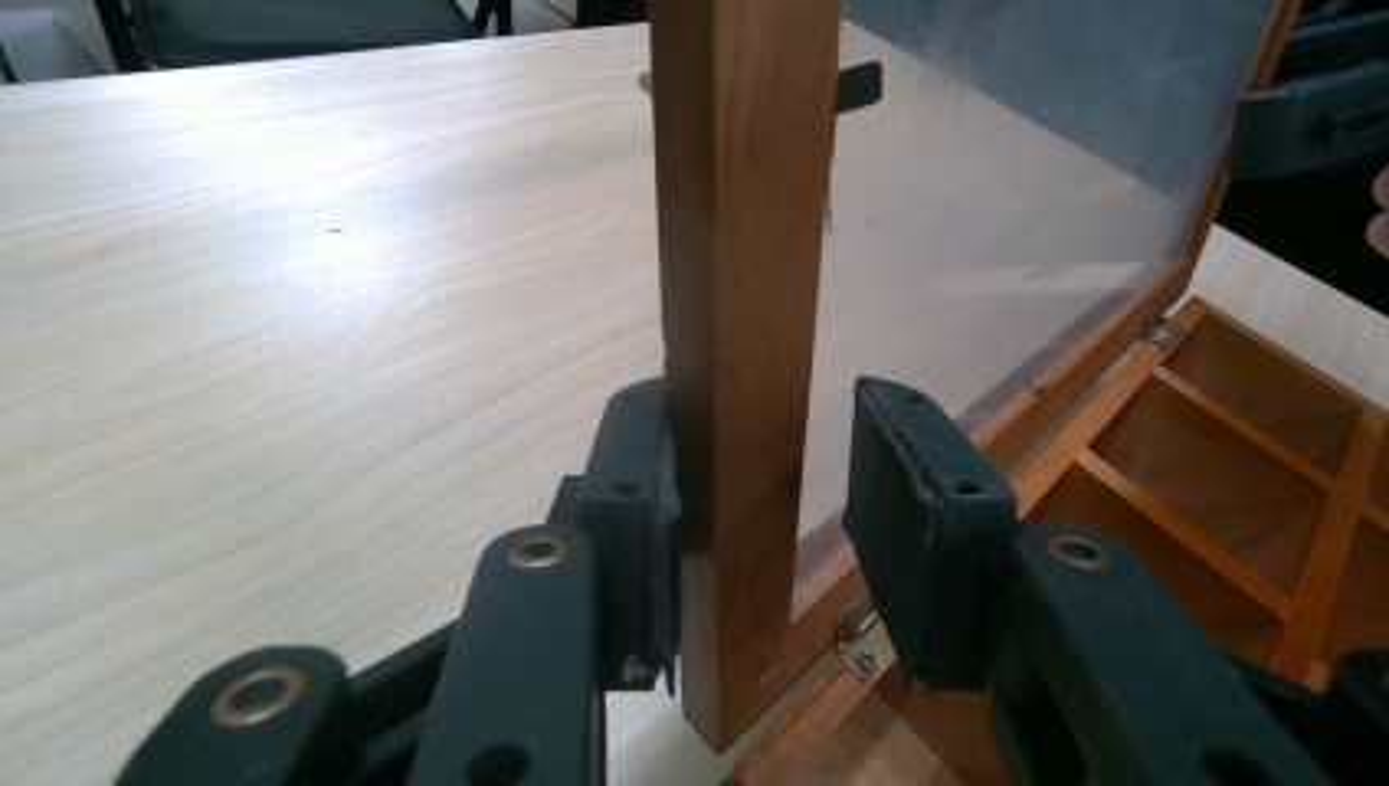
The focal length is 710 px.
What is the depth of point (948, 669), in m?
0.077
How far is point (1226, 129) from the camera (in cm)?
23.6
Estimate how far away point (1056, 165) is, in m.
0.156
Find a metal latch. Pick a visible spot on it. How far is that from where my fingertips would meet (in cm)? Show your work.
Where the fingertips would meet: pixel (755, 440), depth ≈ 11.4 cm
Metal latch: pixel (866, 650), depth ≈ 12.8 cm
Forward = object depth − fingertip depth = 12.8 − 11.4 = 1.4 cm
Right of the fingertips ≈ 2.1 cm
Down from the fingertips ≈ 3.9 cm
Total distance = √(forward² + right² + down²) = √(1.4² + 2.1² + 3.9²) = 4.6 cm
